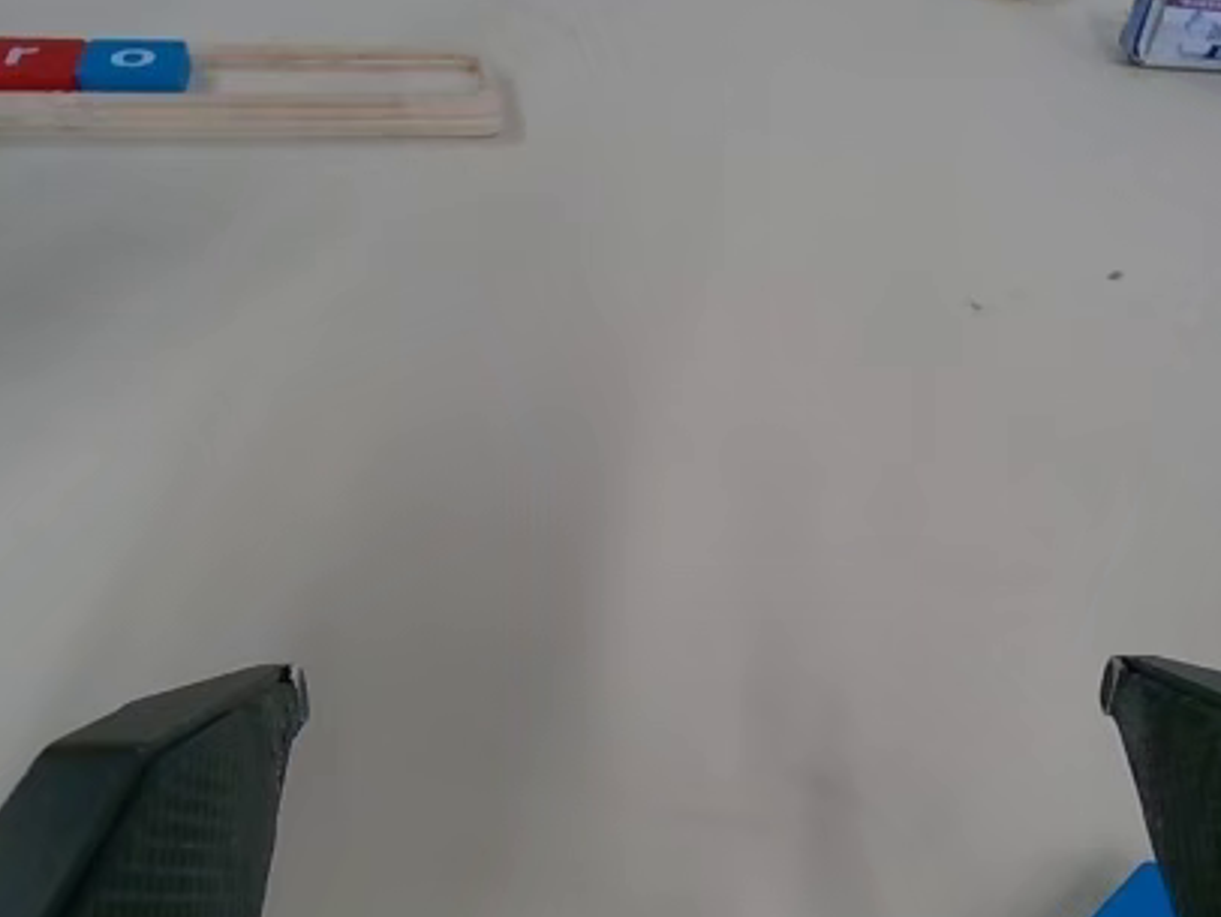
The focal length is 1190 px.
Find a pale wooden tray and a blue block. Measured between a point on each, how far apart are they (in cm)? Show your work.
Pale wooden tray: pixel (206, 112), depth ~ 36.9 cm
Blue block: pixel (112, 64), depth ~ 37.3 cm
Difference across the image ~ 3.6 cm
Depth difference = 37.3 - 36.9 = 0.4 cm
Straight-line distance = sqrt(difference across the image**2 + depth difference**2) = sqrt(3.6**2 + 0.4**2) = 3.6 cm
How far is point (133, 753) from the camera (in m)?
0.073
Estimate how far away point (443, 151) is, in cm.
36.8
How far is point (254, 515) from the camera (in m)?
0.253
